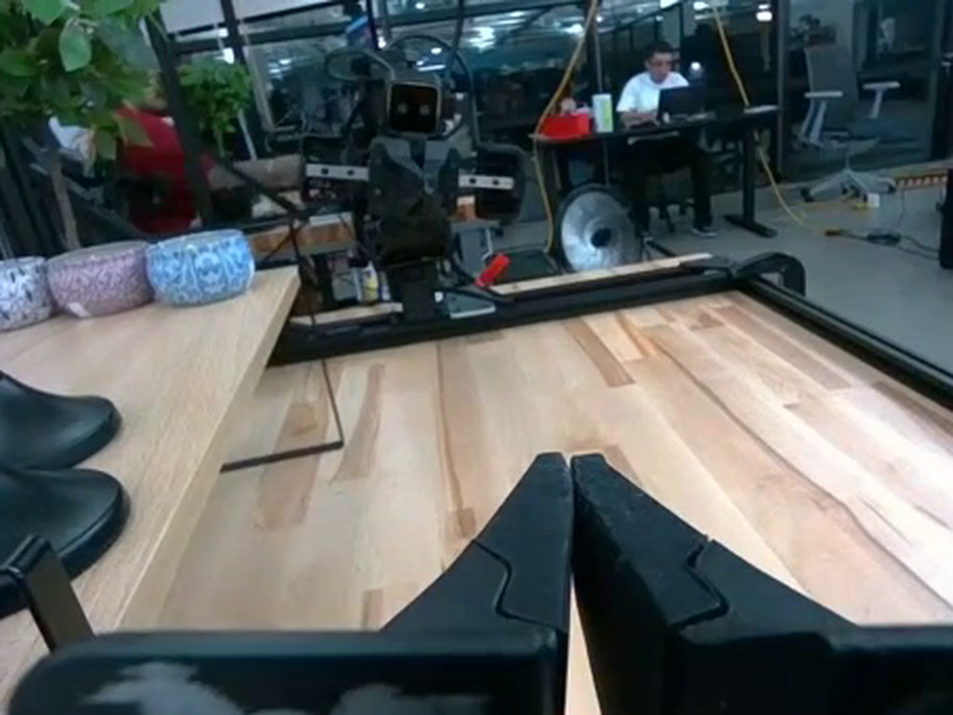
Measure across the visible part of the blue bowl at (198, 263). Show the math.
True size ≈ 6.2 cm
Edges: (148, 268), (253, 268)
Size in the image = 253 - 148 = 105 px
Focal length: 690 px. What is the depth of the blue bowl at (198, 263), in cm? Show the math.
Distance = focal length · true size / size in the image = 690 · 6.2 / 105 = 40.7 cm
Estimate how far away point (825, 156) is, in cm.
482.3
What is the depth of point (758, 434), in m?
0.482
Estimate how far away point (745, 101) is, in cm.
431.8
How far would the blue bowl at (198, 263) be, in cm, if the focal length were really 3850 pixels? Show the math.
Distance = focal length · true size / size in the image = 3850 · 6.2 / 105 = 227.3 cm
